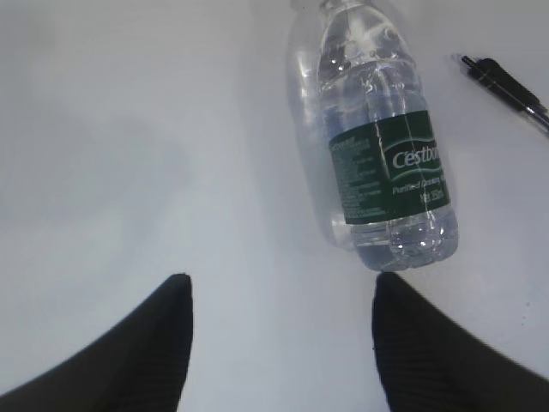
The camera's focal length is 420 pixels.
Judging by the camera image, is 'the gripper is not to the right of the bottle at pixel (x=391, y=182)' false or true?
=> true
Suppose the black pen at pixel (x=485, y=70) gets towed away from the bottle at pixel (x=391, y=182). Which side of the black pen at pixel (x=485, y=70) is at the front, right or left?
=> right
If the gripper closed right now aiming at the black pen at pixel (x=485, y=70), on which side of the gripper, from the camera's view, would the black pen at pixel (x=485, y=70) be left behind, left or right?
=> right
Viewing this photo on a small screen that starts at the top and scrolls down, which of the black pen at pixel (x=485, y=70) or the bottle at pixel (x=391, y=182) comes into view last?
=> the bottle
